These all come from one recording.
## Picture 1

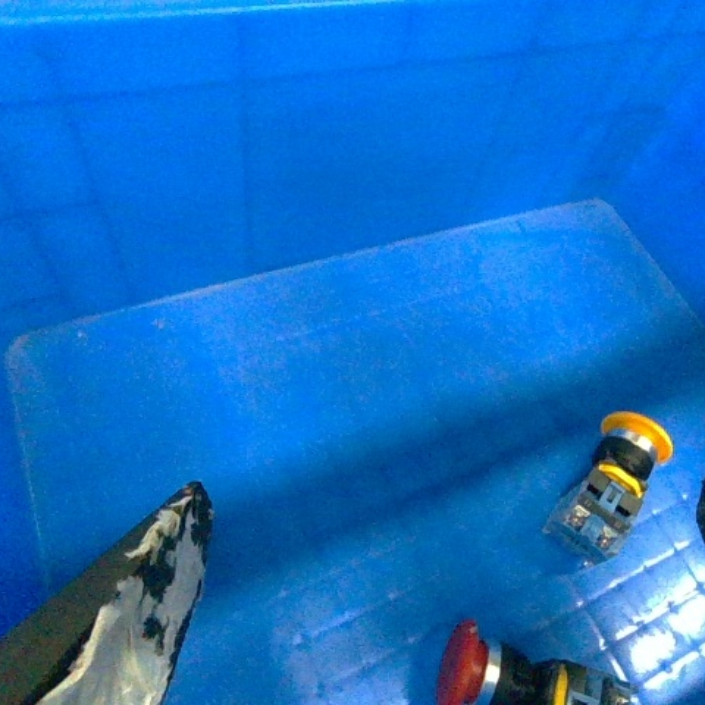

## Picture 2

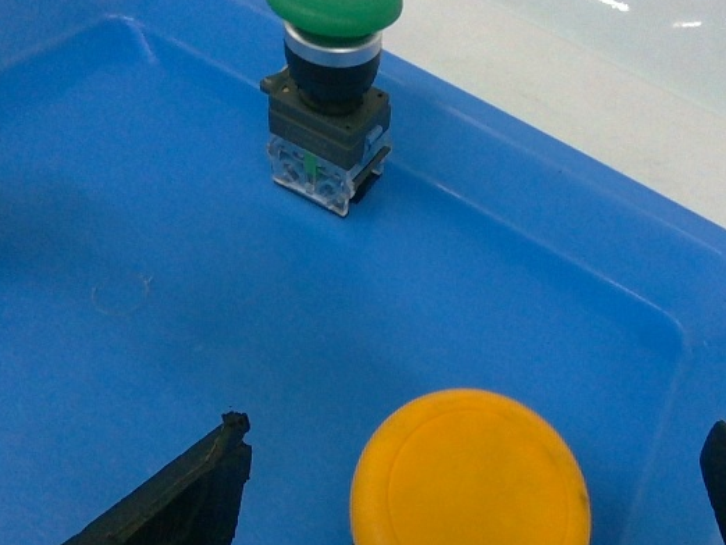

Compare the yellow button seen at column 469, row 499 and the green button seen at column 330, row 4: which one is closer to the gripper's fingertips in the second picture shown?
The yellow button
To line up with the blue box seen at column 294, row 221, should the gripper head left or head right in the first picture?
Left
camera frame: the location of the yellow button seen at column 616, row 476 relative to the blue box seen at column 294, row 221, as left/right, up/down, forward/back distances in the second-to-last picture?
Right: 0.162 m; down: 0.132 m; back: 0.022 m
